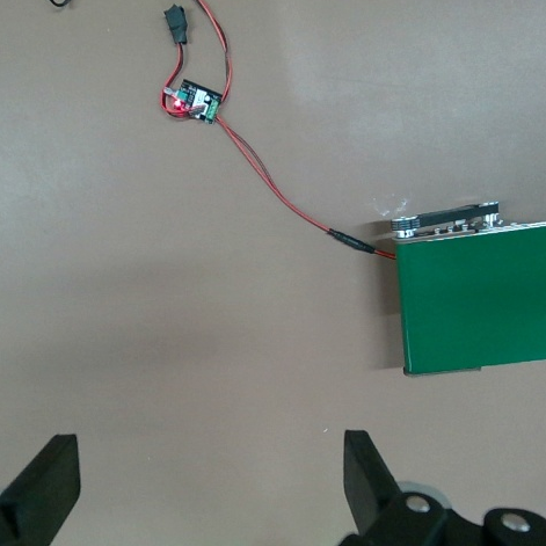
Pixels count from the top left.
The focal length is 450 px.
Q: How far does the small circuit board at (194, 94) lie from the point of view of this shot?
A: about 20 inches
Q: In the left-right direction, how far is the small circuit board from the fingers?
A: left: 2 inches
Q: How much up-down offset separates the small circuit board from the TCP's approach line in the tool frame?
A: up: 9 inches
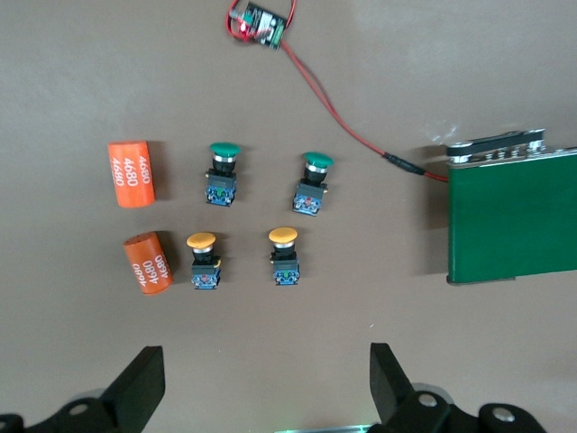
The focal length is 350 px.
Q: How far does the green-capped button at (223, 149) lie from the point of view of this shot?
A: about 17 inches
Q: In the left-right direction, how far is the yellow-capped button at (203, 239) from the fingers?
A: left: 4 inches
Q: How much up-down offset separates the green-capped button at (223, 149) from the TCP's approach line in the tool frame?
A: up: 5 inches
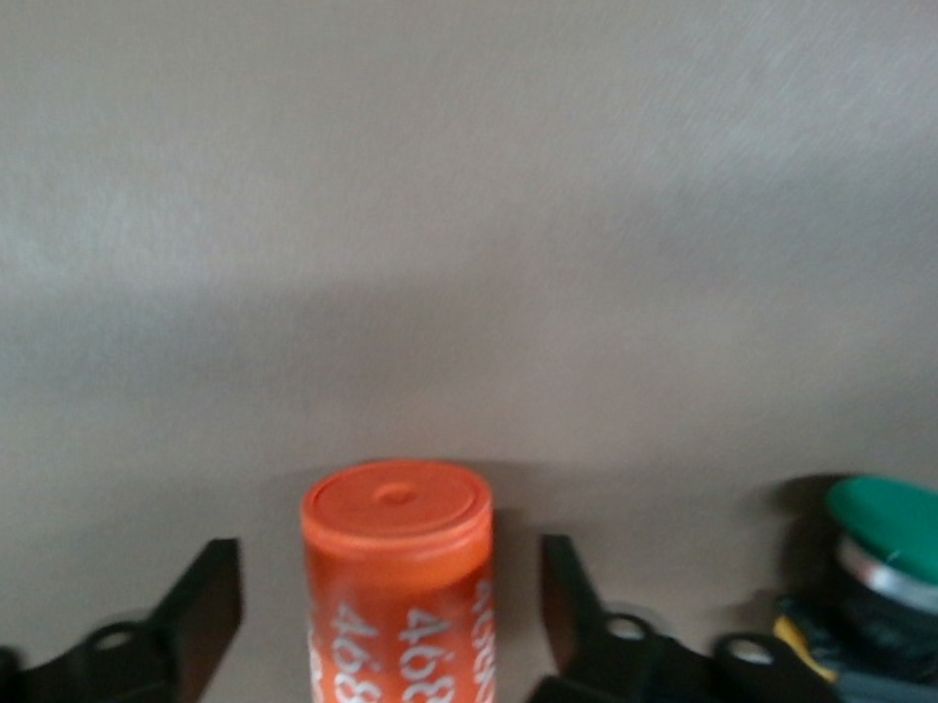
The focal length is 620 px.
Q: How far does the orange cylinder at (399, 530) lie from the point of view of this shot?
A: about 5 inches
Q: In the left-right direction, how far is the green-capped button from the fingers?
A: right: 5 inches
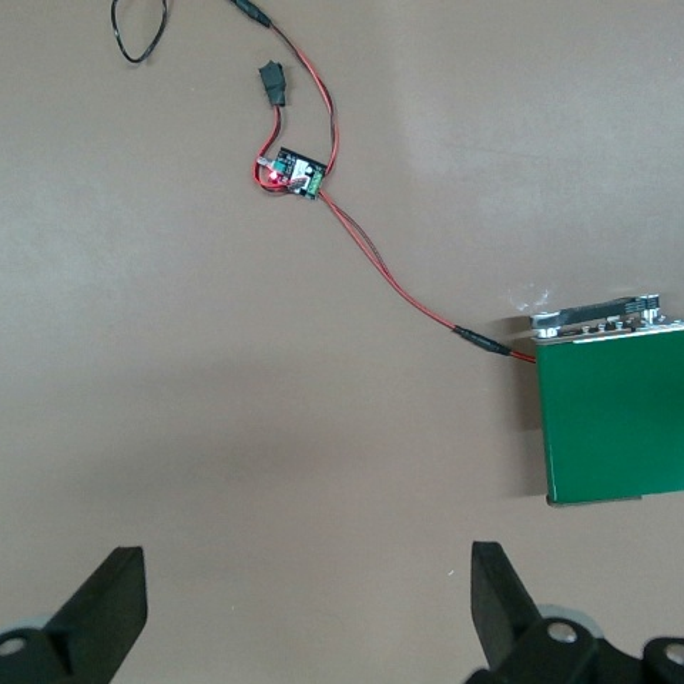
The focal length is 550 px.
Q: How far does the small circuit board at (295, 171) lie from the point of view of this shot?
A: about 21 inches
